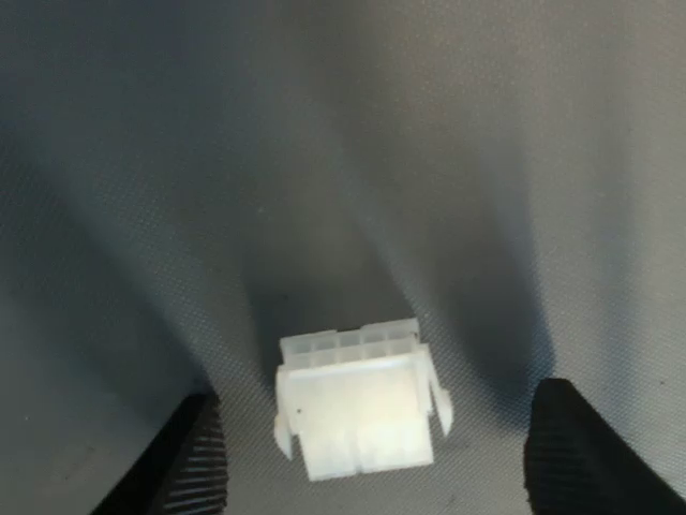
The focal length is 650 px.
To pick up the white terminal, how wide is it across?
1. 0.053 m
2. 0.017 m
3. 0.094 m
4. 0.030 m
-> 4
